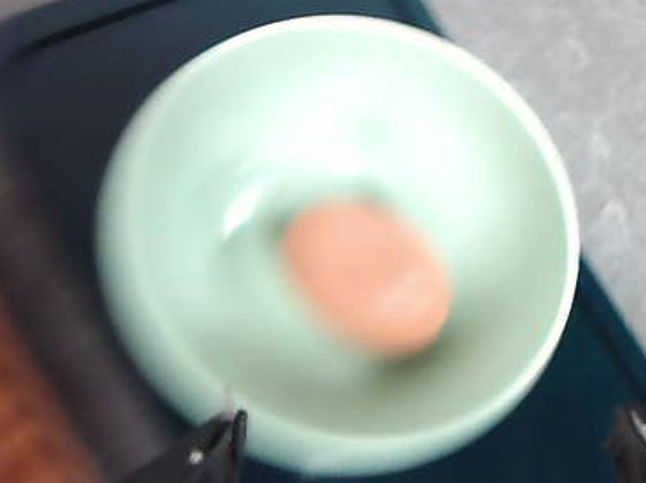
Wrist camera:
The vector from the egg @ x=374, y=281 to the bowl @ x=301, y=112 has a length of 63 mm.
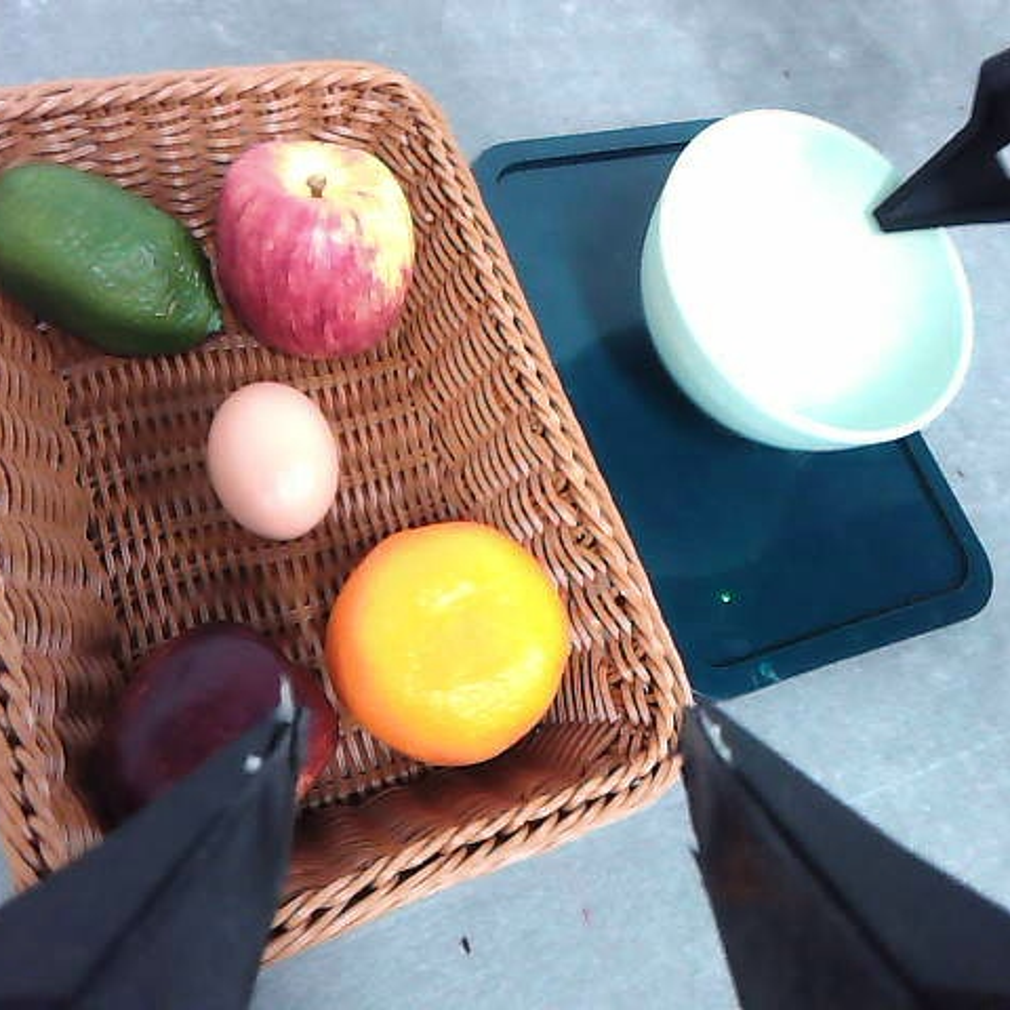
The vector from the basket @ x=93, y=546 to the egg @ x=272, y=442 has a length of 74 mm.
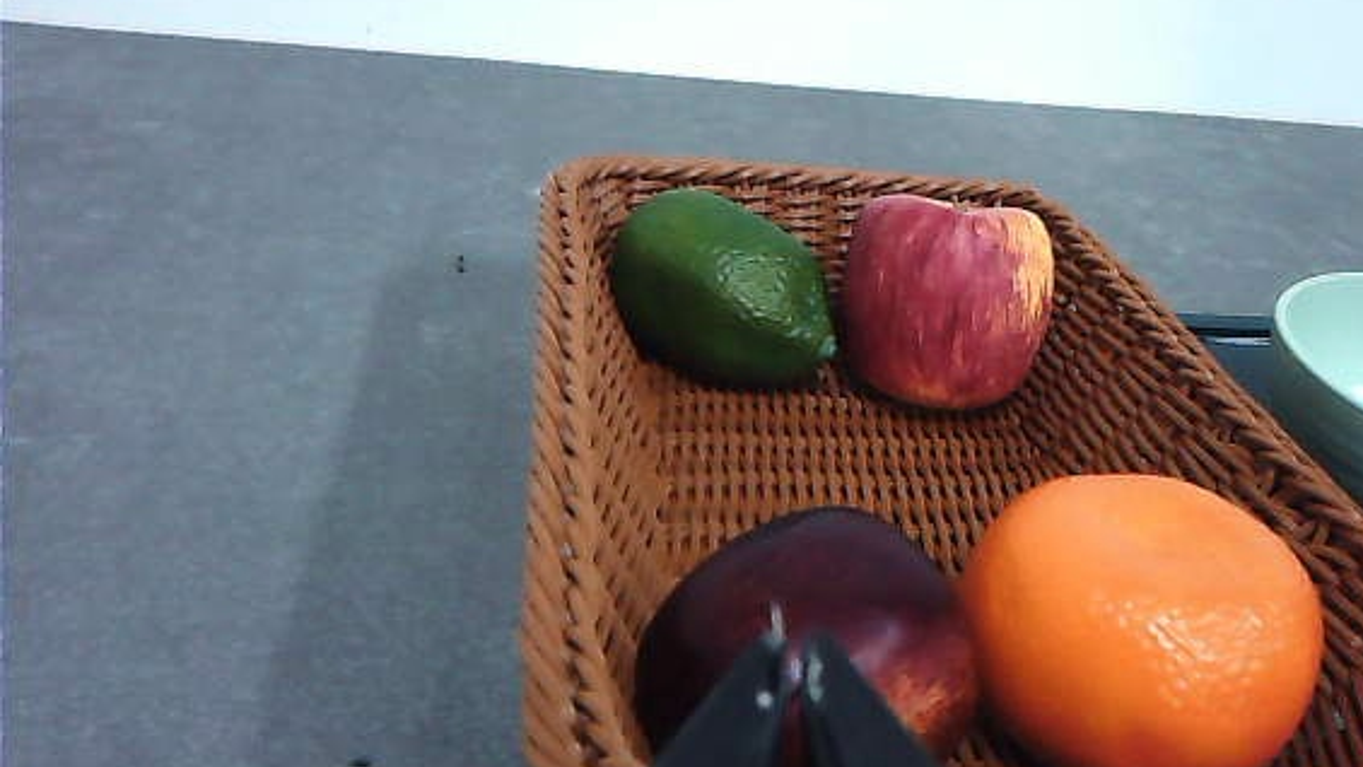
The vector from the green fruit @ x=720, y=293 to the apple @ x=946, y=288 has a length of 71 mm.
